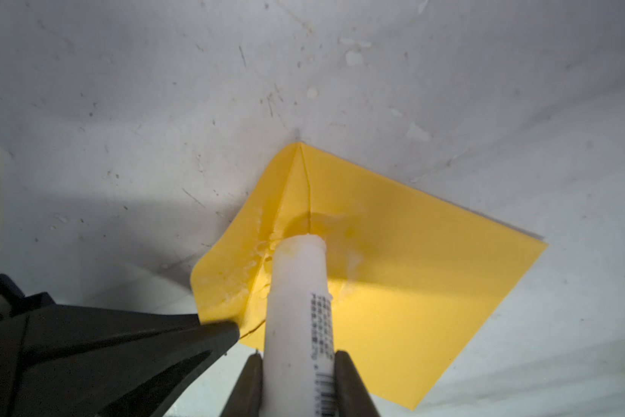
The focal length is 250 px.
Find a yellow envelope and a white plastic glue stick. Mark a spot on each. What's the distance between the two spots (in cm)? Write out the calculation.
Yellow envelope: pixel (425, 263), depth ~ 11.8 cm
White plastic glue stick: pixel (299, 415), depth ~ 6.8 cm
Offset across the image ~ 6.6 cm
Depth offset = 11.8 - 6.8 = 5.0 cm
Total distance = sqrt(offset across the image**2 + depth offset**2) = sqrt(6.6**2 + 5.0**2) = 8.3 cm
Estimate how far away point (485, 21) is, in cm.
8.5
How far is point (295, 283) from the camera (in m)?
0.095
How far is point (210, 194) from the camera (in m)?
0.118
